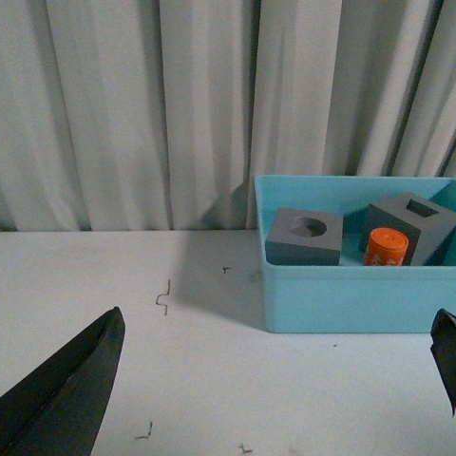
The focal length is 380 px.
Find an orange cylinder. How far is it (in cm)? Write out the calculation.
Location: (389, 244)
Opposite edges: (367, 244), (405, 252)
Span in pixels = sqrt((405 - 367)^2 + (252 - 244)^2) = 39 px
Real span ≈ 4.4 cm
Distance from the camera = focal length * real span / span in pixels = 380 * 4.4 / 39 = 42.9 cm
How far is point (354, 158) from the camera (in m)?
0.592
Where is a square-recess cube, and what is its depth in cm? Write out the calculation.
Location: (428, 223)
Opposite edges: (365, 213), (450, 243)
Span in pixels = sqrt((450 - 365)^2 + (243 - 213)^2) = 90 px
Real span ≈ 12.3 cm
Distance from the camera = focal length * real span / span in pixels = 380 * 12.3 / 90 = 51.9 cm
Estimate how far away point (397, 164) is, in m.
0.592
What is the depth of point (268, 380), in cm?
38.8
